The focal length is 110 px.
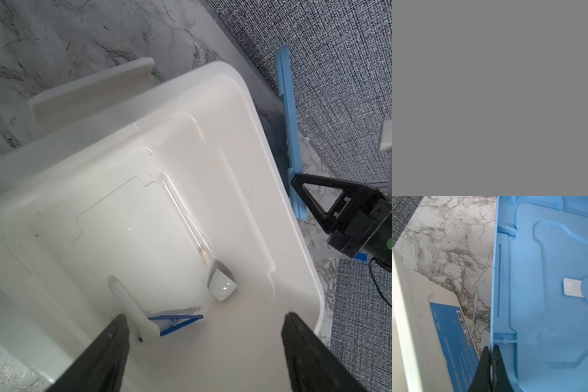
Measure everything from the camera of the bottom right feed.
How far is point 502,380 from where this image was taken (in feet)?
0.20

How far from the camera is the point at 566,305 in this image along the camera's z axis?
11.7cm

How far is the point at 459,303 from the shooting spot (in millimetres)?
281

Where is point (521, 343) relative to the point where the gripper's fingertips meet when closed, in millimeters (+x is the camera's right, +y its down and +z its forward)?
(32, -3, 10)

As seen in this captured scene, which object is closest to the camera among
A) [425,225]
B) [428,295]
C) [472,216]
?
[428,295]

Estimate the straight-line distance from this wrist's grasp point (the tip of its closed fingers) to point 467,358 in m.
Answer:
0.12

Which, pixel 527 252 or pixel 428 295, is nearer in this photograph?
pixel 527 252

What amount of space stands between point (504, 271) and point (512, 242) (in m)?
0.03

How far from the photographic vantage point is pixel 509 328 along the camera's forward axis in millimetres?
102

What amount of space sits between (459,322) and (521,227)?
189 mm

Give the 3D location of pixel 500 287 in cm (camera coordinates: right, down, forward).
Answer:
(0.9, -0.6, 10.4)

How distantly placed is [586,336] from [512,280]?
0.316ft

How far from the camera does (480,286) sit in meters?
0.27

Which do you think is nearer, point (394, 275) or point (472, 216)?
point (394, 275)

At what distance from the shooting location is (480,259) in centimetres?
28.6

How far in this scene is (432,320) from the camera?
0.480 ft

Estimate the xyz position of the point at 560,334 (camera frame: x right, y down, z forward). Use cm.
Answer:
(7.3, 3.9, 11.5)

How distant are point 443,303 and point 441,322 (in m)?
0.04

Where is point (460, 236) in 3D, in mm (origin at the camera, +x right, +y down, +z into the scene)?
(-87, -157, 313)

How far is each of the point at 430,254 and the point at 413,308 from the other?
0.28 metres

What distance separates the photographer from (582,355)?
11.6cm

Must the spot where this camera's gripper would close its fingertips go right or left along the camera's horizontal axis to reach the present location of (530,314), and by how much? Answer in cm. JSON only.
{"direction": "right", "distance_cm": 4.2}

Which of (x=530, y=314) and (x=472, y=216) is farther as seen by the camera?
(x=472, y=216)

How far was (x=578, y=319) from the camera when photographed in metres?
0.12

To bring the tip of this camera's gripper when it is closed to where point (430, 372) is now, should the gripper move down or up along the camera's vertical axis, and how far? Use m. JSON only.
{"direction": "down", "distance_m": 0.023}

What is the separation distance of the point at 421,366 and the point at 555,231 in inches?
7.45

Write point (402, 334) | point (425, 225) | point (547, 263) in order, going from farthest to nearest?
point (425, 225), point (547, 263), point (402, 334)
